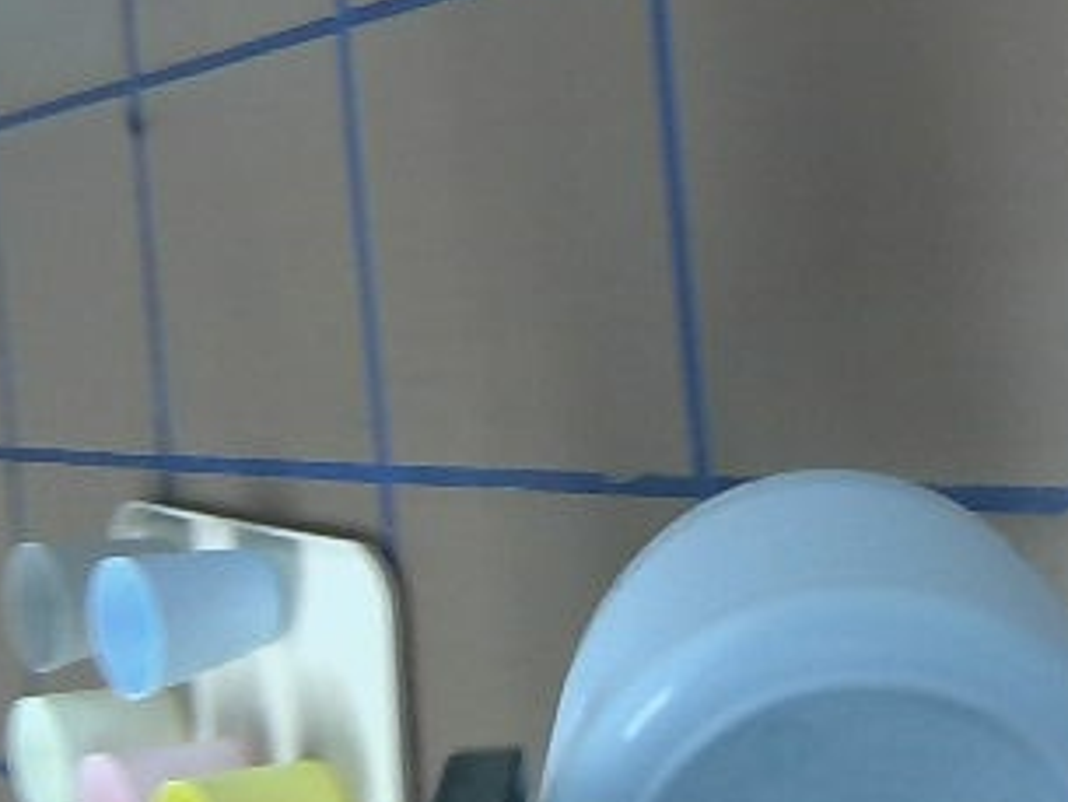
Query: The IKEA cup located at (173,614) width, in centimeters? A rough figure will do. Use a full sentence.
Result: In reality, the IKEA cup located at (173,614) is 7 cm wide.
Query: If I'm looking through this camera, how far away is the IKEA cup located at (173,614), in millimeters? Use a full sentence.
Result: The IKEA cup located at (173,614) sits 863 mm from the camera.
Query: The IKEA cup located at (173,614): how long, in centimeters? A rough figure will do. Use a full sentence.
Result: At its longest, the IKEA cup located at (173,614) measures roughly 11 cm.
